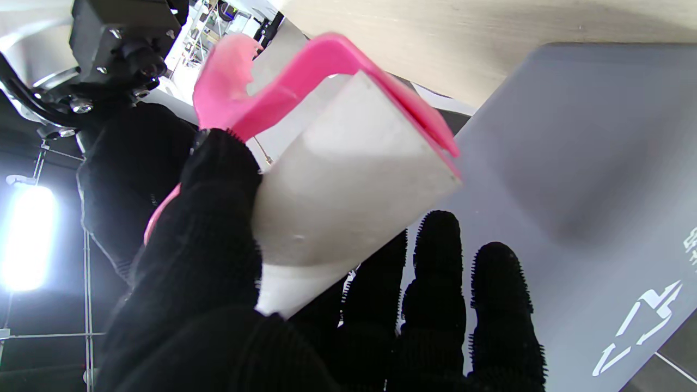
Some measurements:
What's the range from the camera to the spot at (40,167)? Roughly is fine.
3213 millimeters

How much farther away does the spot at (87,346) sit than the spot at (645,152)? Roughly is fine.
2124 millimeters

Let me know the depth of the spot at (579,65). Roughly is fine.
202 millimeters

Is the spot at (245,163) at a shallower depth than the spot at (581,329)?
Yes

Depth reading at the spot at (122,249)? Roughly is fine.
159 millimeters

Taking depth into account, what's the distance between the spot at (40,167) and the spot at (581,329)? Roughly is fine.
4621 millimeters

